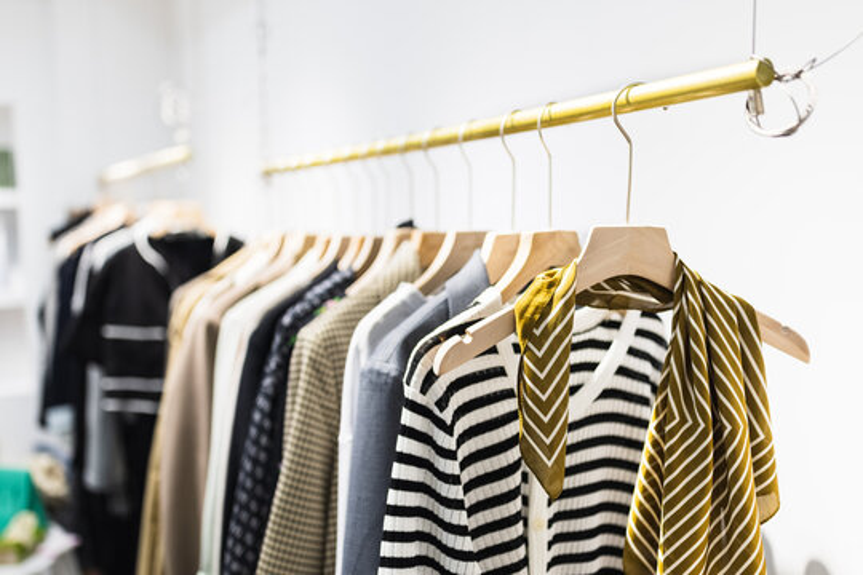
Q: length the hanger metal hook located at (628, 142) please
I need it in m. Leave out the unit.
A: 0.16
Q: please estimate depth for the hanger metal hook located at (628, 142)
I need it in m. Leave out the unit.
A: 1.42
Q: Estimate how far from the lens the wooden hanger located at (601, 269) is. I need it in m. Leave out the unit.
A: 1.36
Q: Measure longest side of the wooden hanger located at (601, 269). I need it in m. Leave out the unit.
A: 0.40
